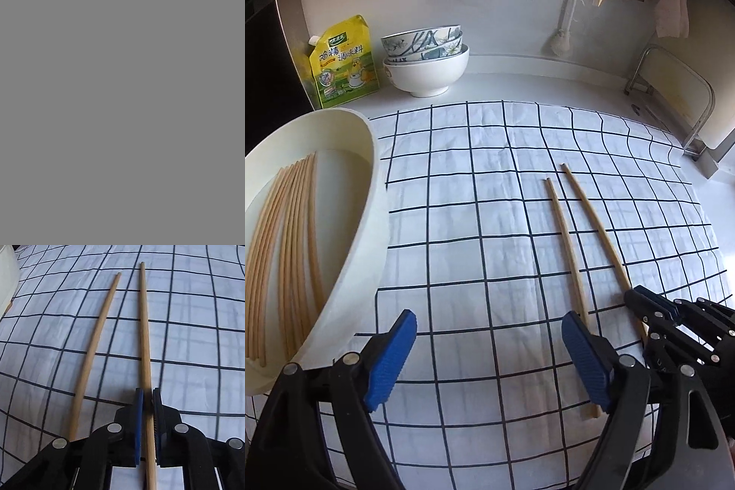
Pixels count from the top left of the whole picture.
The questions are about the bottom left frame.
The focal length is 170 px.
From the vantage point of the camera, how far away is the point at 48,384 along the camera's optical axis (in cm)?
14.8

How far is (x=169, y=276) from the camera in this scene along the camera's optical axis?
169mm

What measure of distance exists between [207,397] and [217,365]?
28mm

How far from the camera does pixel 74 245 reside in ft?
0.760

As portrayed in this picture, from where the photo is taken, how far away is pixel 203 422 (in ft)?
0.367

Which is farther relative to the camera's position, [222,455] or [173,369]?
[173,369]

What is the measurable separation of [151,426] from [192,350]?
6.9 centimetres

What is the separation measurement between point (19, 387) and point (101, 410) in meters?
0.092

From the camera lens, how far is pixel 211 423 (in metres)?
0.110

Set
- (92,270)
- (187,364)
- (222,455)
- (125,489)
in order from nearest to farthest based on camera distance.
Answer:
(222,455)
(125,489)
(187,364)
(92,270)

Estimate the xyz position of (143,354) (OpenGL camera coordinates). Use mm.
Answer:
(17, 11, -139)

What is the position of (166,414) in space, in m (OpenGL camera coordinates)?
(0.024, -0.026, -0.091)

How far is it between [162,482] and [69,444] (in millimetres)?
76

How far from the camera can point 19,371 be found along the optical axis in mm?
160

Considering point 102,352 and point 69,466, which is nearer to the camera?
point 69,466

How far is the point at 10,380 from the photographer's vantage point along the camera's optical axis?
0.521 feet

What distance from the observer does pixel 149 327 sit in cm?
14.9
